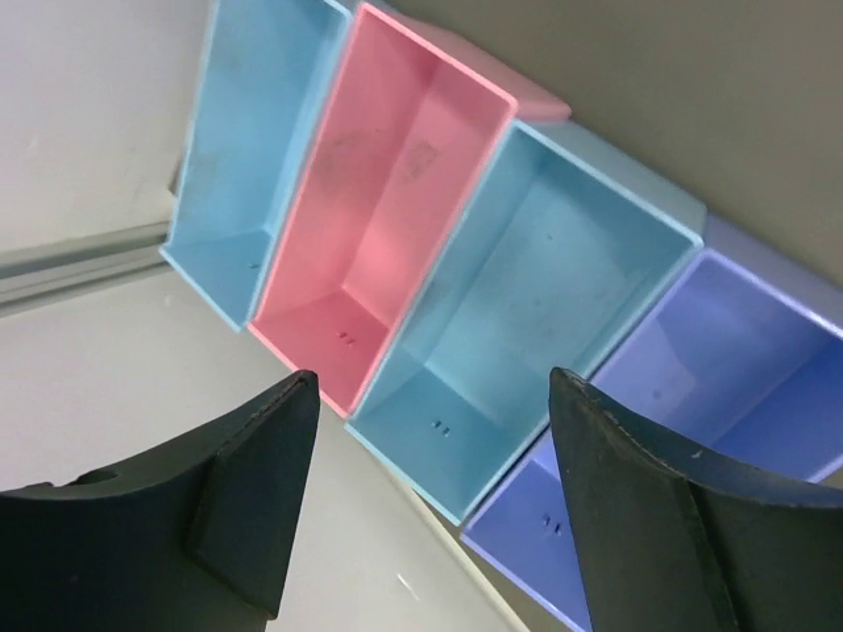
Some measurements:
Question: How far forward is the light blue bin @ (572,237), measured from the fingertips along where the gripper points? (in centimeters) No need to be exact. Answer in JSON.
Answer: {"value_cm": 11}

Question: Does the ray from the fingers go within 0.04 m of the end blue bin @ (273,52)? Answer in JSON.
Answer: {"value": false}

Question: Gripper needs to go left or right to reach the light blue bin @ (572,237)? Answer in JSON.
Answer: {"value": "right"}

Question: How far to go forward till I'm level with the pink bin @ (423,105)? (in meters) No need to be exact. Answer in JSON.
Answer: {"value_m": 0.17}

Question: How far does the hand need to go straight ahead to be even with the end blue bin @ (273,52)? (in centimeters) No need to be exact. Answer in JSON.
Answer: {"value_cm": 19}

